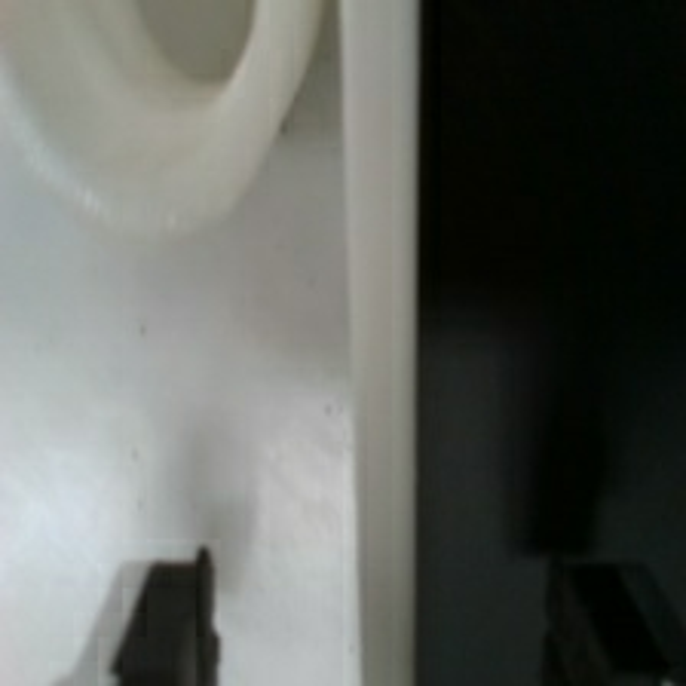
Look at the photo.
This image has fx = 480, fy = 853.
Give the 3D distance separating the surface at (617, 537) and the surface at (295, 179). [centimetres]
=> 7.4
What's the 3D distance the surface at (540, 243) to the surface at (558, 289)? [centimetres]
=> 0.6
The surface at (555, 292) is how far from the camera? [centimetres]
=> 8.5
